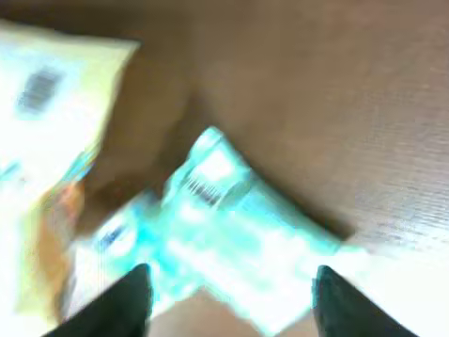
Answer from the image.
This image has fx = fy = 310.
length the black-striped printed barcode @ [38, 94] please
2.6 centimeters
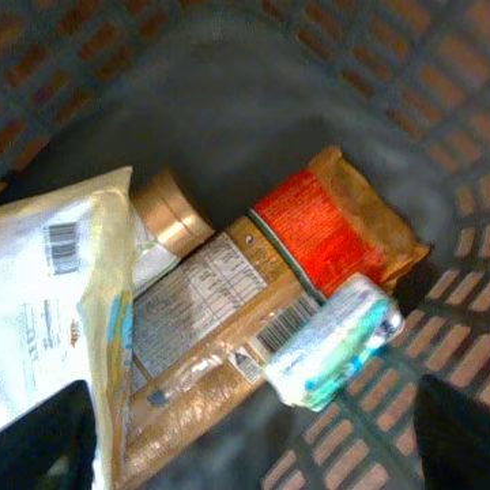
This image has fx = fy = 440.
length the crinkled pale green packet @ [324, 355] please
7.7 centimeters
